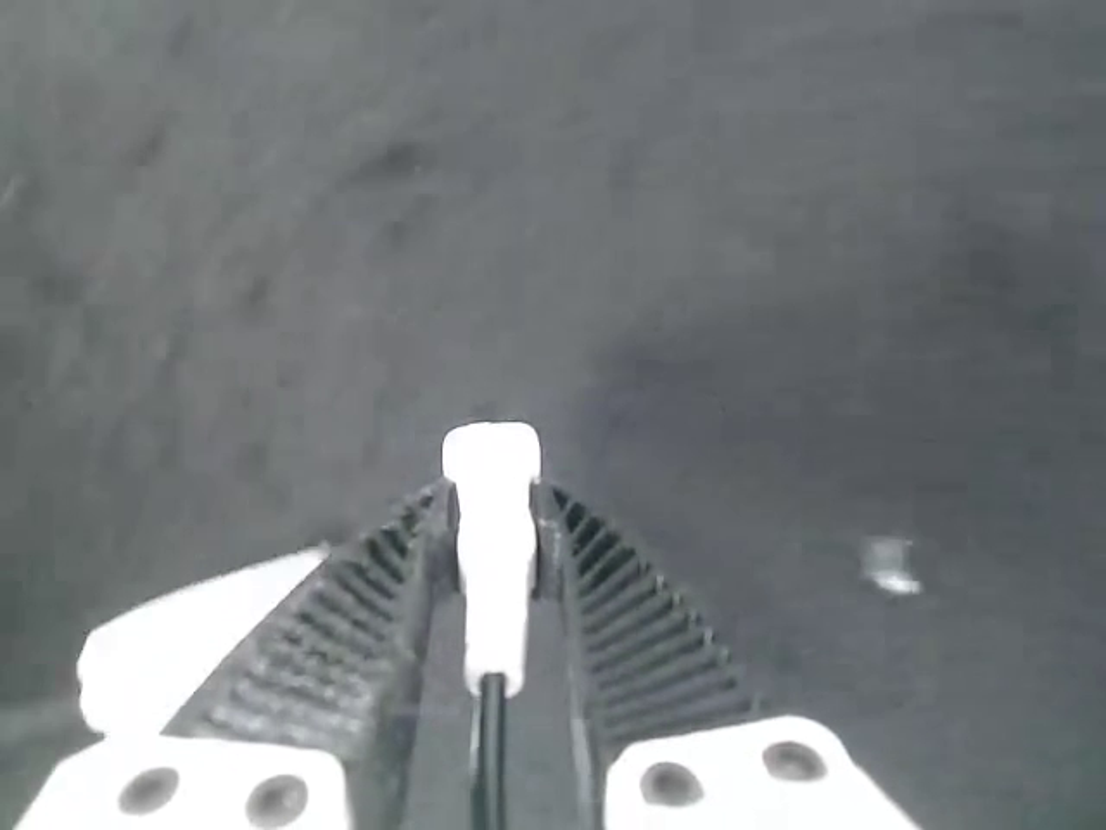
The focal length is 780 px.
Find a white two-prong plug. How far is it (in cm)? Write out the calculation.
Location: (493, 519)
Edge pixels: (458, 560), (536, 560)
Apparent span = 536 - 458 = 78 px
Physical span ≈ 1.2 cm
Distance = focal length · physical span / apparent span = 780 · 1.2 / 78 = 12.0 cm
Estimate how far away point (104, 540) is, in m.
0.172
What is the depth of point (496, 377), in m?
0.162
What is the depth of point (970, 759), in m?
0.155
